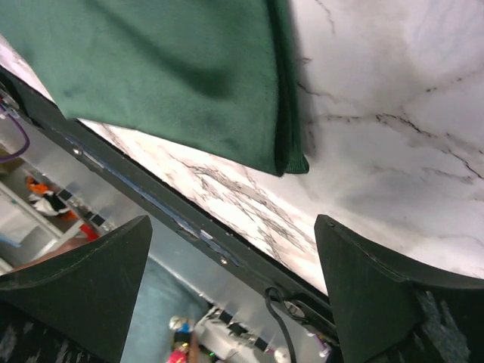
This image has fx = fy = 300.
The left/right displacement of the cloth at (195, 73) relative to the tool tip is 0.6 inches left.
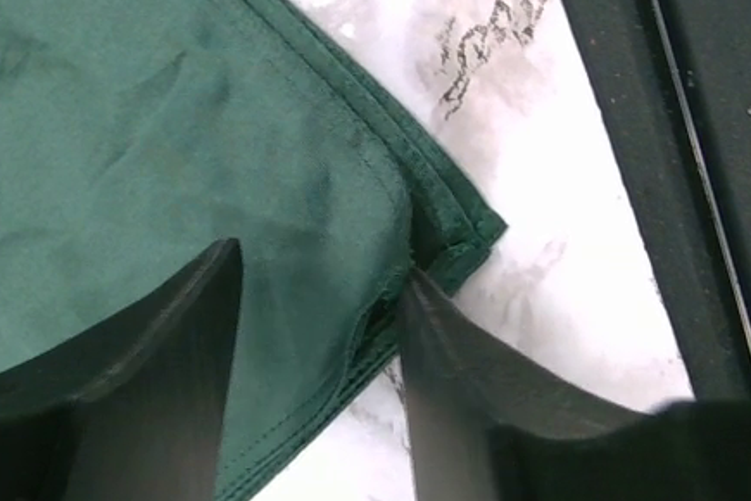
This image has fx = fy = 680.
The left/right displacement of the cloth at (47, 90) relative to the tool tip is 2.8 inches left.
